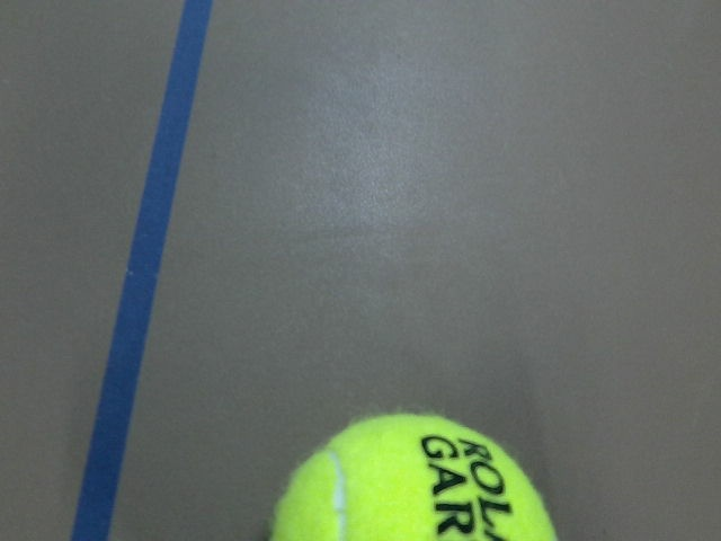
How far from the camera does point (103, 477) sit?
0.157 meters

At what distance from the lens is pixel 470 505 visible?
0.114m

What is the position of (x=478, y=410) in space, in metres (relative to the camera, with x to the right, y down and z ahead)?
(0.040, 0.049, 0.178)

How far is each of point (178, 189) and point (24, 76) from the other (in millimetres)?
73

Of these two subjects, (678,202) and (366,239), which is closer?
(366,239)

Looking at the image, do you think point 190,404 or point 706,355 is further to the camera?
point 706,355

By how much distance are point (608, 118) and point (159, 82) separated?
183 mm

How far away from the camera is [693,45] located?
0.238m

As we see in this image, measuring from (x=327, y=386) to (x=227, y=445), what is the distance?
3.7 cm

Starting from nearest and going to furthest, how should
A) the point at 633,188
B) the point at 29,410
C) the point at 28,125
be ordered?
the point at 29,410 < the point at 28,125 < the point at 633,188

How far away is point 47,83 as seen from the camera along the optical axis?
192 mm

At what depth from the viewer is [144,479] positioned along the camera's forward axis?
0.159m

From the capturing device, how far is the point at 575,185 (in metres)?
0.209

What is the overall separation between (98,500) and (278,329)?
0.242 ft

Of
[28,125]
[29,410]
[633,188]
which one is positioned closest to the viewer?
[29,410]

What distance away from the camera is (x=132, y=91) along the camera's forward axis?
0.640 ft

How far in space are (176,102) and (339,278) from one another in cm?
9.2

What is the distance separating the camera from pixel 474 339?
0.185 metres

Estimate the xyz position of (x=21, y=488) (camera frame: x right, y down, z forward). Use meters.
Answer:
(-0.101, 0.066, 0.154)

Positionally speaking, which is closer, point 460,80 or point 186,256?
point 186,256

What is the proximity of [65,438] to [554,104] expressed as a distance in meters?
0.219

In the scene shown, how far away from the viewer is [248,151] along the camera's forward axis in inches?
7.65

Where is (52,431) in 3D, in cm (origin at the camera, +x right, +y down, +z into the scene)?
(-9.5, 5.0, 16.0)
